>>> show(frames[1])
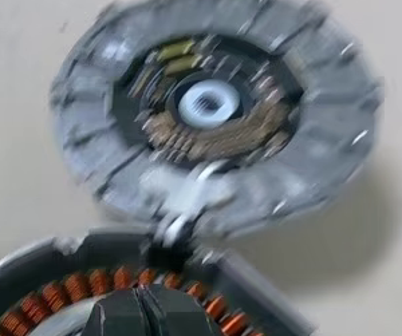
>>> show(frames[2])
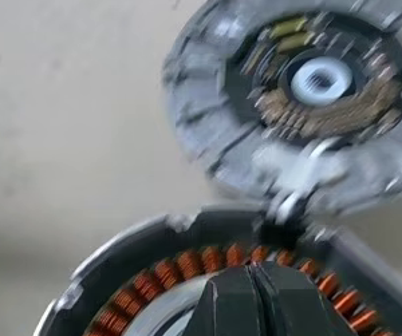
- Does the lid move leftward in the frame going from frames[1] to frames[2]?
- No
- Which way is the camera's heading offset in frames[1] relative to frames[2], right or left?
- Right
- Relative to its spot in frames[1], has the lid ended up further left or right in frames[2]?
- Right
